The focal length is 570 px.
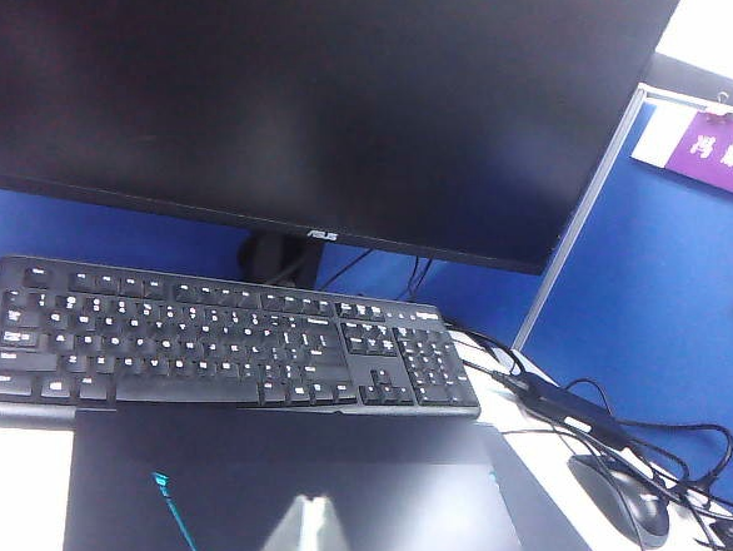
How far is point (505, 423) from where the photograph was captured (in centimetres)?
60.5

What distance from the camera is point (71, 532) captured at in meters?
0.299

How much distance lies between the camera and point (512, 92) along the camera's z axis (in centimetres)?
53.6

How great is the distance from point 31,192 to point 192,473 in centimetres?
23.2

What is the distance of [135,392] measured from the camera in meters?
0.421

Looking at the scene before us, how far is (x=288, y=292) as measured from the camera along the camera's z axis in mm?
570

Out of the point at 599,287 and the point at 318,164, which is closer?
the point at 318,164

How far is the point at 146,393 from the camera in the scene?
42.4cm

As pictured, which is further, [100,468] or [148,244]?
[148,244]

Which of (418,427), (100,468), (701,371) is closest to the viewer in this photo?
(100,468)

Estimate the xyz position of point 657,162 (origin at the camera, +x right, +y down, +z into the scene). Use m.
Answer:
(0.396, -0.154, 0.777)

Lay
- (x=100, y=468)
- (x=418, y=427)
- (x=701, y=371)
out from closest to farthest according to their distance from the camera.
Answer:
(x=100, y=468) < (x=418, y=427) < (x=701, y=371)

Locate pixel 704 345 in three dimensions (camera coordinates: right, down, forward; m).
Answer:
(0.432, 0.089, 0.729)

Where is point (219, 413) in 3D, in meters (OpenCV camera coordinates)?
(-0.108, 0.102, 0.418)

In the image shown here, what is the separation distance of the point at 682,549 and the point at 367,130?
46.4cm

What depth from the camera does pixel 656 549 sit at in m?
0.494

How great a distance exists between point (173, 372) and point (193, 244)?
204 mm

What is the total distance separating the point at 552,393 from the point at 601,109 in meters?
0.315

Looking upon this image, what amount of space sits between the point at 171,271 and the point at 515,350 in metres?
0.609

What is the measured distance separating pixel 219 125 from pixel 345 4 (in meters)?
0.134

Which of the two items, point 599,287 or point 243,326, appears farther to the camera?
point 599,287

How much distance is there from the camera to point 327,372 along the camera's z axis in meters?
0.521

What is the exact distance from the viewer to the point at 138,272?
19.73 inches
